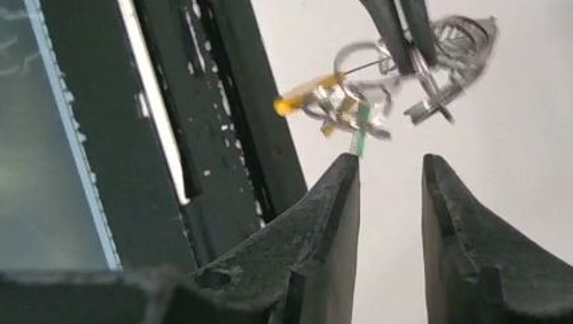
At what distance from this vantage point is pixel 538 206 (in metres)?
0.433

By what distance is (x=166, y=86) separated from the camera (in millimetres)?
473

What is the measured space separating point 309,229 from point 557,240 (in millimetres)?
401

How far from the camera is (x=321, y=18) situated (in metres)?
0.443

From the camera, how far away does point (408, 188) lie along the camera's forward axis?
45.0 cm

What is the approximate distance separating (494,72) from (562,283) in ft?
1.270

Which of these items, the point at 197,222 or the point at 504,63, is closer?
the point at 504,63

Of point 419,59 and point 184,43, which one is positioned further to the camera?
point 184,43

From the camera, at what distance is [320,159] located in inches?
18.07

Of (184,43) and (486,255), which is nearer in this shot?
(486,255)

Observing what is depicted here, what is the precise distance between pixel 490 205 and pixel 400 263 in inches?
3.33

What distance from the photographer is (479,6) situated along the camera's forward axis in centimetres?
42.0

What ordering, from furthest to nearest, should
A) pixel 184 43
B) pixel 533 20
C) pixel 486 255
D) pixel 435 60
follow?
pixel 184 43 → pixel 533 20 → pixel 435 60 → pixel 486 255

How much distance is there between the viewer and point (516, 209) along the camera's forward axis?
0.437 m

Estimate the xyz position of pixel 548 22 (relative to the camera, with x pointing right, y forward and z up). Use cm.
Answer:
(20.2, 41.2, 10.8)

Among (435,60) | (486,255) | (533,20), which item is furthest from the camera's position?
(533,20)

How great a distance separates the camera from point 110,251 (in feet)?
1.624

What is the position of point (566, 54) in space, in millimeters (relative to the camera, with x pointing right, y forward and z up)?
(217, 413, 83)

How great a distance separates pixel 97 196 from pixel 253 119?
0.136m

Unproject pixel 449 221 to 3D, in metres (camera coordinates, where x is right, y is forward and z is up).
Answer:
(0.027, 0.096, -0.010)

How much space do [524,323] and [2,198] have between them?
0.519 metres

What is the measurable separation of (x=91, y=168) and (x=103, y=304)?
0.471 m

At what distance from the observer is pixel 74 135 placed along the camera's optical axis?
0.487m
